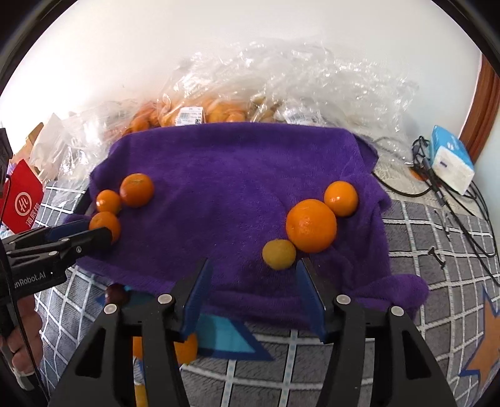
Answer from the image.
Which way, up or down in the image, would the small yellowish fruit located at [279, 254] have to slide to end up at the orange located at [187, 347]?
down
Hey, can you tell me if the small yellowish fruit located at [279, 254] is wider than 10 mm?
yes
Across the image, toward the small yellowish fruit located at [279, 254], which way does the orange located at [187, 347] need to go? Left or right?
right
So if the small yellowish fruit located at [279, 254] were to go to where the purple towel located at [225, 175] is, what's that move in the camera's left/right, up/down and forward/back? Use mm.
left by 51 mm, up by 73 mm and forward by 76 mm
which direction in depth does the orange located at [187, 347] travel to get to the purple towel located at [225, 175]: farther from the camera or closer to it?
farther
